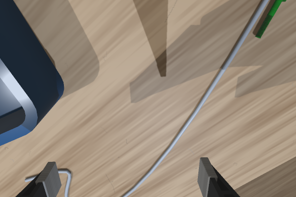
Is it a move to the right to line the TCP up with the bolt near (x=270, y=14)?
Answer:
yes
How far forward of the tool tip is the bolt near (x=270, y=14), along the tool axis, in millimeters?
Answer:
79 mm
